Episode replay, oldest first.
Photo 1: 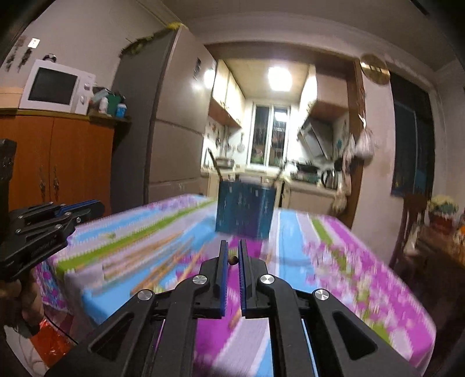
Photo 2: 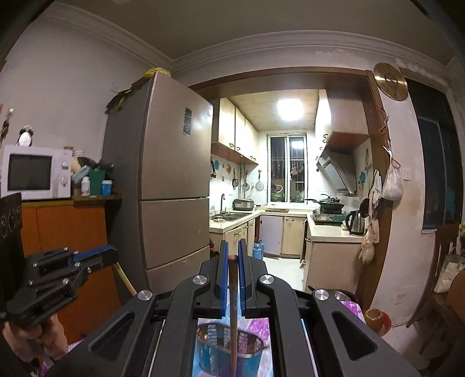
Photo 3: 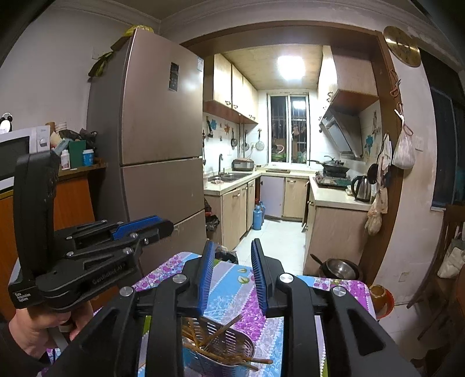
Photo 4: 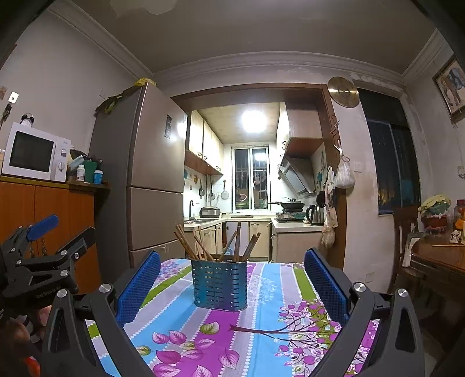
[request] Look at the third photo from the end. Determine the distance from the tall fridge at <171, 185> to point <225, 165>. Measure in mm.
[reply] 2103 mm
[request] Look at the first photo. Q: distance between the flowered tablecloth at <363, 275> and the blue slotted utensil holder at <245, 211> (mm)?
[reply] 316 mm
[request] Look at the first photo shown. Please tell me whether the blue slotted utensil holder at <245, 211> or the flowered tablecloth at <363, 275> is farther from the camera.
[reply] The blue slotted utensil holder
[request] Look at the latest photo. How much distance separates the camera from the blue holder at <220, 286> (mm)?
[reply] 404 mm
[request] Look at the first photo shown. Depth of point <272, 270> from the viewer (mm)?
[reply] 306 mm
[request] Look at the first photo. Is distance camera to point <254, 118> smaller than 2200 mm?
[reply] No
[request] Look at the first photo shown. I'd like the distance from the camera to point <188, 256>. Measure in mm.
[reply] 325 mm
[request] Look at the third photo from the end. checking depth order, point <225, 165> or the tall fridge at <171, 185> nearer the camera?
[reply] The tall fridge at <171, 185>
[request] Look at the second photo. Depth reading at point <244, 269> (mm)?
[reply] 90 mm
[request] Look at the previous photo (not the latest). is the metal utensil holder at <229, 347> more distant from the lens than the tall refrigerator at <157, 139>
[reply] No
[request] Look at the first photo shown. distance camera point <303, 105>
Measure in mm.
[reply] 2439 mm
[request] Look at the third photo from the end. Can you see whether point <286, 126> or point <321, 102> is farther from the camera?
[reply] Point <286, 126>
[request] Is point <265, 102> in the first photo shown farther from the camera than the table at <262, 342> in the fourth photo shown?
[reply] Yes
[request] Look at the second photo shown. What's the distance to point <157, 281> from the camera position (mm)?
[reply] 809 mm
